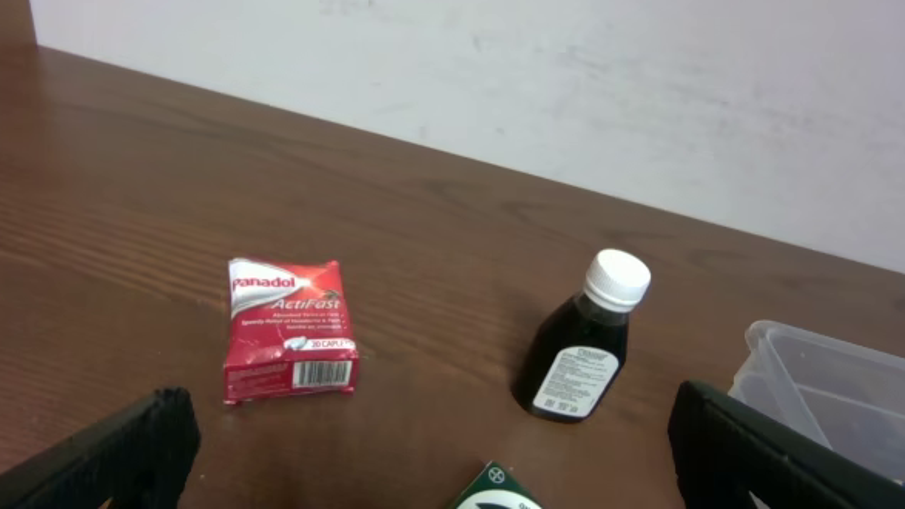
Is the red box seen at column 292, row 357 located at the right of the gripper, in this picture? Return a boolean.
False
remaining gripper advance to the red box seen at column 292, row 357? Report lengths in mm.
That'd be 138mm.
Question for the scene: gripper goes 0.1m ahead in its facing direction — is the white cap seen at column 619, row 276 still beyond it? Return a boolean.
True
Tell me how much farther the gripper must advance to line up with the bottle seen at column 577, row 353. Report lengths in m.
The bottle seen at column 577, row 353 is 0.148m ahead.
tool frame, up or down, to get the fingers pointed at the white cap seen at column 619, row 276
In gripper coordinates, the vertical direction toward the white cap seen at column 619, row 276 is down.
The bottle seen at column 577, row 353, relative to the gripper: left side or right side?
For the bottle seen at column 577, row 353, it's right.
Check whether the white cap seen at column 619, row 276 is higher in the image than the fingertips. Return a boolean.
True.
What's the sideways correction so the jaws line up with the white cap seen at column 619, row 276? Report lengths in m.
0.101m to the right to line up with the white cap seen at column 619, row 276.
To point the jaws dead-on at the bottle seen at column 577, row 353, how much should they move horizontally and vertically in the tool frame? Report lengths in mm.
The alignment correction needed for the bottle seen at column 577, row 353 in the gripper frame is 86mm to the right and 110mm down.
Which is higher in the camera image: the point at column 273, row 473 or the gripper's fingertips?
In the camera image, the gripper's fingertips appear higher than the point at column 273, row 473.
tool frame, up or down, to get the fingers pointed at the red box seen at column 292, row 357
To aim directly at the red box seen at column 292, row 357, the end effector must shift, in its own frame, down.
